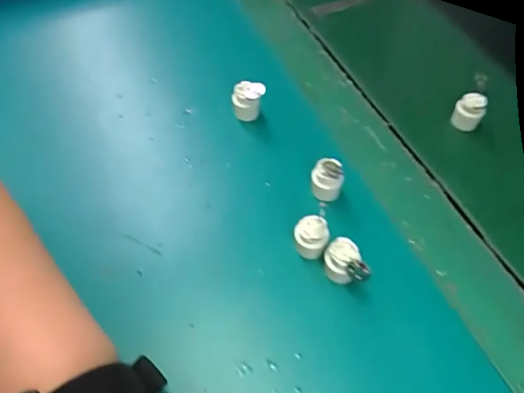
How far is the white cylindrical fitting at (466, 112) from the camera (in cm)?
38.8
